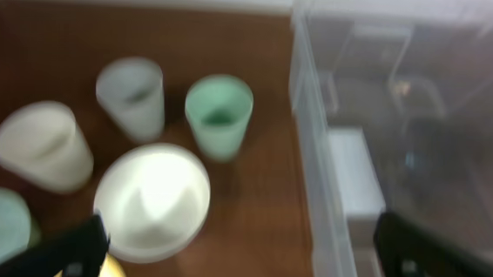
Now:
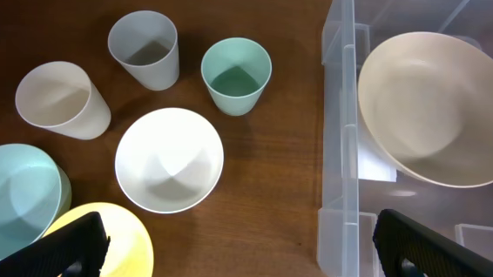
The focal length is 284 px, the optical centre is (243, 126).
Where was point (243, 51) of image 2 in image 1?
[225, 94]
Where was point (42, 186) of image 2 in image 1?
[7, 245]
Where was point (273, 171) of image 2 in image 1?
[263, 211]
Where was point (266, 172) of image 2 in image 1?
[256, 212]
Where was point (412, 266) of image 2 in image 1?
on the gripper
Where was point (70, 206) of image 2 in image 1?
hidden
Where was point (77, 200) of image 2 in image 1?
hidden
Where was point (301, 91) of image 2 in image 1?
[285, 132]
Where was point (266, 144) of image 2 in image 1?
[254, 184]
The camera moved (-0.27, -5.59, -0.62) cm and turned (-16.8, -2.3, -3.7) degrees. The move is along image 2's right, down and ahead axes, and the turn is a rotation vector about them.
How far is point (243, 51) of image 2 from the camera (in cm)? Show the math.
Match in image 1: (225, 94)
Lens distortion: small
With the camera's turn undone = (225, 94) rotated by (16.8, 2.3, 3.7) degrees = (241, 3)
Parallax in y = 3 - 51 = -48 px
Pixels from centre = 3 - 126 = -123 px
Depth = (focal length * move down - pixels from centre * move ahead) / parallax = (284 * (-5.59) - (-123) * (-0.62)) / (-48) = (-1587.56 - 76.26) / (-48) = -1663.82 / (-48) = 34.7 cm
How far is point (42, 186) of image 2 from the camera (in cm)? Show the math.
Match in image 1: (7, 245)
Lens distortion: small
With the camera's turn undone = (7, 245) rotated by (16.8, 2.3, 3.7) degrees = (36, 140)
Parallax in y = 140 - 186 = -46 px
Pixels from centre = 140 - 126 = 14 px
Depth = (focal length * move down - pixels from centre * move ahead) / parallax = (284 * (-5.59) - 14 * (-0.62)) / (-46) = (-1587.56 - (-8.68)) / (-46) = -1578.88 / (-46) = 34.3 cm
